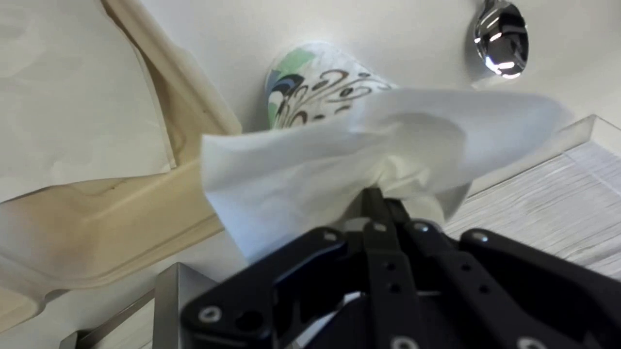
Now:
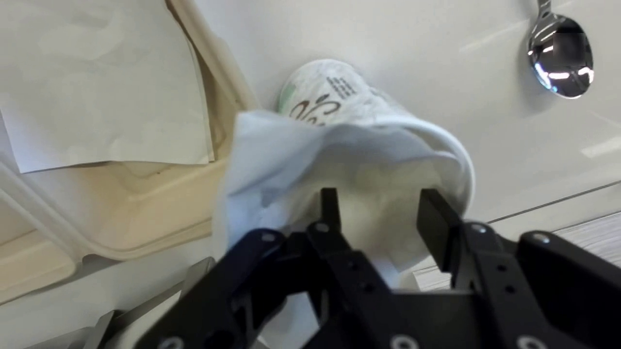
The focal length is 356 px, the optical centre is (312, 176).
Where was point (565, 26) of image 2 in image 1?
[507, 13]
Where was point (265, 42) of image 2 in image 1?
[221, 41]
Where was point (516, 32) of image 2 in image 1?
[465, 16]
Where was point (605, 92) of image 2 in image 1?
[534, 66]
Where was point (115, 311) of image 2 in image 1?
[79, 332]
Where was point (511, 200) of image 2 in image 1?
hidden
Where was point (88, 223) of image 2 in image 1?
[41, 258]
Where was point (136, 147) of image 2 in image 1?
[82, 166]
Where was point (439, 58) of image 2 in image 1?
[397, 45]
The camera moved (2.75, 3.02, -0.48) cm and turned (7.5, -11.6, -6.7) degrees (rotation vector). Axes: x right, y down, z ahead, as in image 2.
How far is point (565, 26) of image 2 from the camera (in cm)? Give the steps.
Match in image 1: (507, 13)
Lens distortion: small
Corrected for the turn = (507, 13) rotated by (-7.5, 11.6, 6.7) degrees = (618, 77)
Disparity in x = 618 - 565 = 53 px
Pixels from centre = 618 - 312 = 306 px
Depth = (focal length · move right - pixels from centre · move ahead) / disparity = (356 · 2.75 - 306 · (-0.48)) / 53 = (979 - (-146.88)) / 53 = 1125.88 / 53 = 21.2 cm
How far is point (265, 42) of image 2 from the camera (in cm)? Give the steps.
Match in image 1: (221, 41)
Lens distortion: small
Corrected for the turn = (221, 41) rotated by (-7.5, 11.6, 6.7) degrees = (310, 90)
Disparity in y = 90 - 42 = 48 px
Pixels from centre = 90 - 176 = -86 px
Depth = (focal length · move down - pixels from centre · move ahead) / disparity = (356 · 3.02 - (-86) · (-0.48)) / 48 = (1075.12 - 41.28) / 48 = 1033.84 / 48 = 21.5 cm
